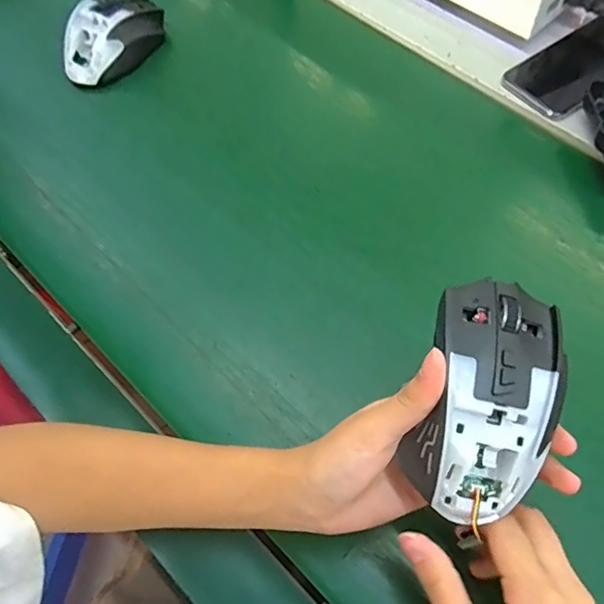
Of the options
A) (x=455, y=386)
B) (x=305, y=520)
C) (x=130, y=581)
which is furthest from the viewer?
(x=130, y=581)

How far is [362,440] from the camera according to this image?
0.24 meters

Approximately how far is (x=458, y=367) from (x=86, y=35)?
0.51m

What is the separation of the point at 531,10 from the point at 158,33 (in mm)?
357

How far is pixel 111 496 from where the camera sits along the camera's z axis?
296 mm

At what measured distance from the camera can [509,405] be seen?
226 mm

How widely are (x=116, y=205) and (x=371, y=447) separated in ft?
2.91

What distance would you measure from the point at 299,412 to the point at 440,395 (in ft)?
0.49

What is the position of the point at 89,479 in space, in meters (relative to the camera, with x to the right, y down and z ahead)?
(-0.121, 0.103, 0.295)

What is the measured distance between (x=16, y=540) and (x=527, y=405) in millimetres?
278

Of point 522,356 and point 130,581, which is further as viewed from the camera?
point 130,581

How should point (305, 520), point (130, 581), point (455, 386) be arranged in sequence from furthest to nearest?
point (130, 581) > point (305, 520) > point (455, 386)

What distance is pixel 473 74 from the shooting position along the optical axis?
20.31 inches

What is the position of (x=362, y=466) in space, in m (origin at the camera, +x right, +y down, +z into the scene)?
(0.029, 0.079, 0.240)

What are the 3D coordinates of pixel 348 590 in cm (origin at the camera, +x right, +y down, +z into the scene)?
(2.8, 17.4, 29.6)

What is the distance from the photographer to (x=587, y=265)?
40.1cm

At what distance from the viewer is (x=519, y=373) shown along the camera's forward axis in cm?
23.0

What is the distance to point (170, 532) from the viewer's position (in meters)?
0.30

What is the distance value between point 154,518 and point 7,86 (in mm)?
763

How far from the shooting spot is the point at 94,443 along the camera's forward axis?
11.75 inches

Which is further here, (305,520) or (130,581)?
(130,581)

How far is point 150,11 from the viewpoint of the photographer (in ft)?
1.87
